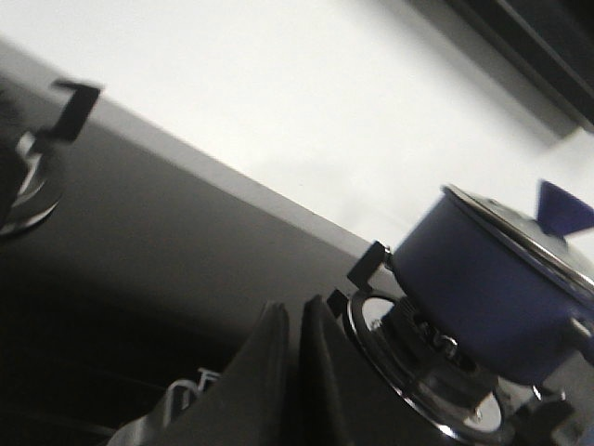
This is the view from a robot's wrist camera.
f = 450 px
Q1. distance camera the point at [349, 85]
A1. 58.6 cm

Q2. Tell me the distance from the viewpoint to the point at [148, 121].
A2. 52.3 cm

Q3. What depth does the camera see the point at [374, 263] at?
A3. 45.1 cm

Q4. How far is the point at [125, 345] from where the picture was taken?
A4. 23.6 cm

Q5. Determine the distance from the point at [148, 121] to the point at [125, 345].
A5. 34.2 cm

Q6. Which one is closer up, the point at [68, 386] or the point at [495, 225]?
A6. The point at [68, 386]

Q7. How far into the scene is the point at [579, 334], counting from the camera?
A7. 30.2 cm

